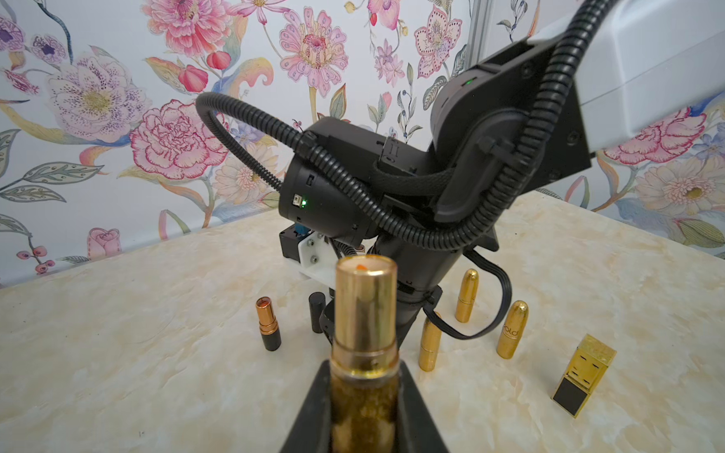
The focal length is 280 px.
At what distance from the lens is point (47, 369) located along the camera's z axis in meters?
0.314

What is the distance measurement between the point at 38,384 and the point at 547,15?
3.422 ft

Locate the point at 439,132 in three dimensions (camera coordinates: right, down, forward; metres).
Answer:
(0.035, -0.041, 0.127)

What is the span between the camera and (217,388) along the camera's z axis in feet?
0.969

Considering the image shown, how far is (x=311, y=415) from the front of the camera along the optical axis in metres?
0.071

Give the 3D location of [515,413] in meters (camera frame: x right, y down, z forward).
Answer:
(0.149, 0.170, 0.273)

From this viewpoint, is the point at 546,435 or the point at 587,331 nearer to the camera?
the point at 546,435

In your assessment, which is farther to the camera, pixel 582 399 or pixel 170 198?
pixel 170 198

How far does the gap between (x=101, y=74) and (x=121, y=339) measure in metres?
0.362

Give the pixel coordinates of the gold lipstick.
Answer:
(366,313)

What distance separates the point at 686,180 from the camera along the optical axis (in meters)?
0.523

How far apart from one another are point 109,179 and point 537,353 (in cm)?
68.1

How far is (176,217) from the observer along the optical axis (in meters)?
0.552

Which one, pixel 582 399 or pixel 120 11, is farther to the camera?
pixel 120 11

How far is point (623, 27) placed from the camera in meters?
0.098

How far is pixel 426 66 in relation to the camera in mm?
735

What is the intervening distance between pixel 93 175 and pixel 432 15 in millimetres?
777

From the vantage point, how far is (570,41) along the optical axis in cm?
10.1
